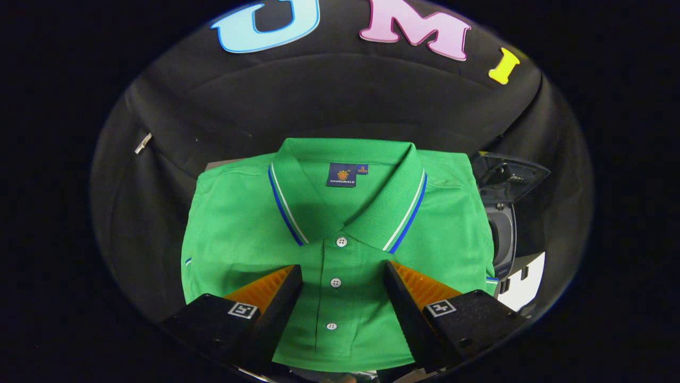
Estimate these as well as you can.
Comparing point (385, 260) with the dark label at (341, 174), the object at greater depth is the dark label at (341, 174).
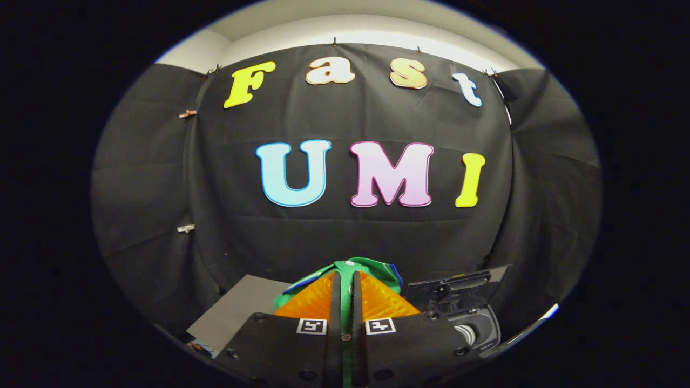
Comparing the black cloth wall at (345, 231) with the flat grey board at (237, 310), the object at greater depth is the black cloth wall.
